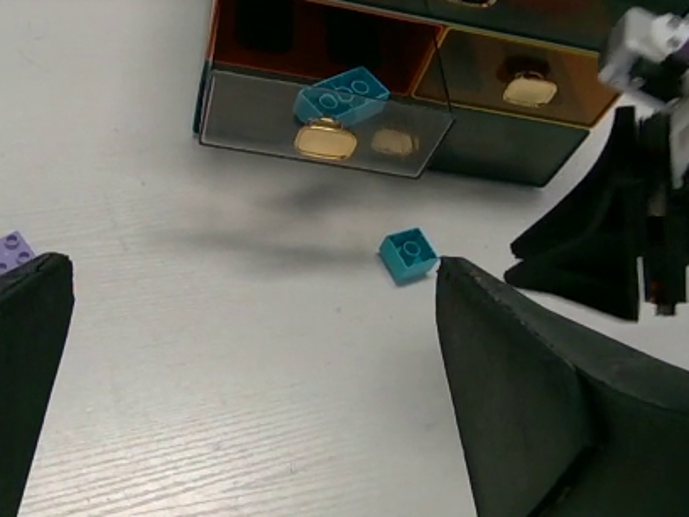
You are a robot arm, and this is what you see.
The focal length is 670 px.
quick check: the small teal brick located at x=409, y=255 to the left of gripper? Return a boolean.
false

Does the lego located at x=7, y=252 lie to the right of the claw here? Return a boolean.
false

